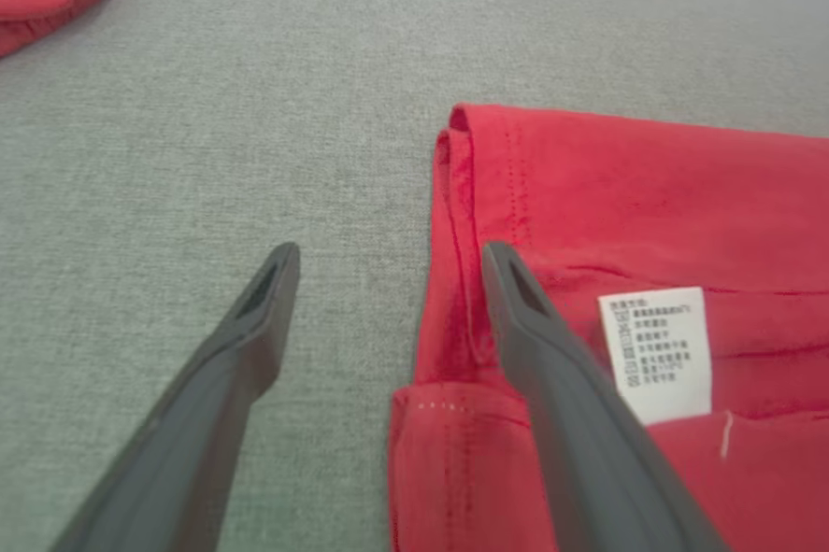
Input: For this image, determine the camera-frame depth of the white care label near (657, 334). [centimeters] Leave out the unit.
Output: 11.2
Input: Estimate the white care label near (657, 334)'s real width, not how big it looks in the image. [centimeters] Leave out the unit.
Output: 2.5
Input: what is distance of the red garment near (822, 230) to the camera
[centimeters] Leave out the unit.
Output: 15.4
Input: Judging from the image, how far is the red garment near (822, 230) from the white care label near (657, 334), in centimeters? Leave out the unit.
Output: 9.9
